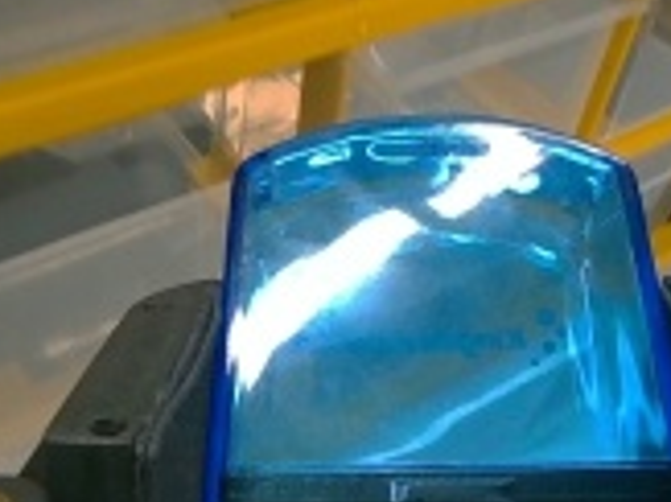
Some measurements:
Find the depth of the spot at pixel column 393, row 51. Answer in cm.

22.7 cm

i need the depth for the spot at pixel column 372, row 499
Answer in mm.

85 mm

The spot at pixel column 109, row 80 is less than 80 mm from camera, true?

no

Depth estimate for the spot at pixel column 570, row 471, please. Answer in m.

0.086 m

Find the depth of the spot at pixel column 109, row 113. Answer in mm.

186 mm

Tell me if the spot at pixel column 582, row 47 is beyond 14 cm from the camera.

yes

